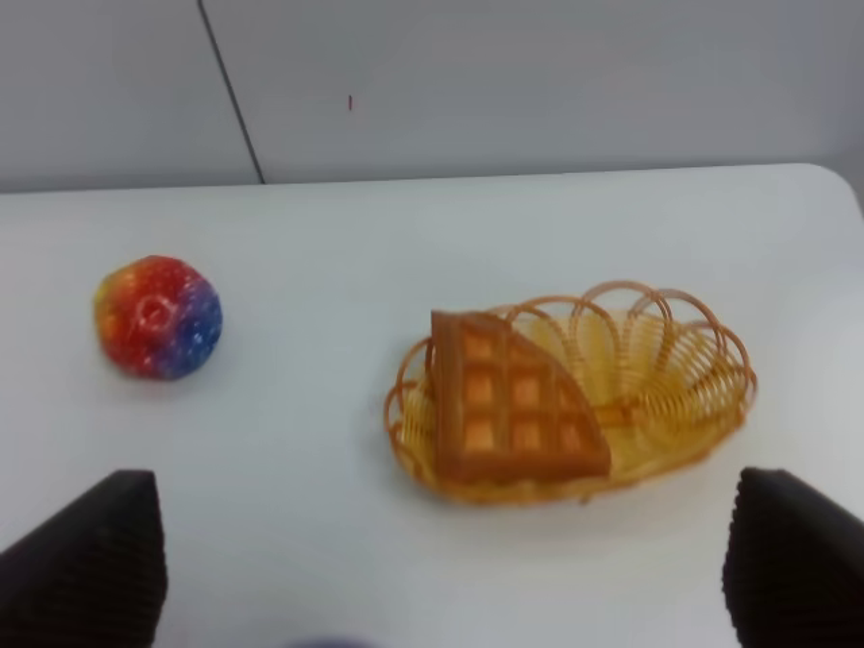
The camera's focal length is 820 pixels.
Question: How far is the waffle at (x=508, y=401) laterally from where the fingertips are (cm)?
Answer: 3.9 centimetres right

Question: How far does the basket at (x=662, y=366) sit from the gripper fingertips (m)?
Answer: 0.337 metres

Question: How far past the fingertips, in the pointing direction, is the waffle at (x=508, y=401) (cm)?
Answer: 23.5 centimetres

